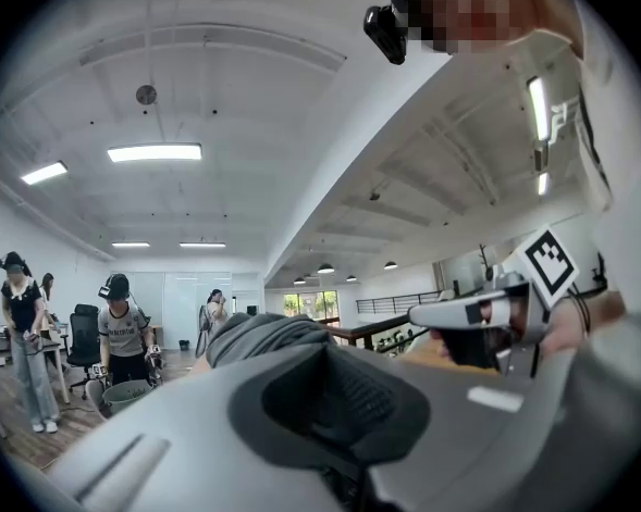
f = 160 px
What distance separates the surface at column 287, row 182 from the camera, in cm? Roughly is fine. 314 centimetres
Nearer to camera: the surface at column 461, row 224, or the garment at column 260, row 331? the garment at column 260, row 331
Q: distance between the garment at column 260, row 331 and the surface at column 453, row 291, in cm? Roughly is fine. 655 centimetres
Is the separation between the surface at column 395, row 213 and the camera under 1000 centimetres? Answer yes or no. yes
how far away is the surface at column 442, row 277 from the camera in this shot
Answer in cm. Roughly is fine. 613 centimetres
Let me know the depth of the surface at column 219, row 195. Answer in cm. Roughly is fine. 315 centimetres
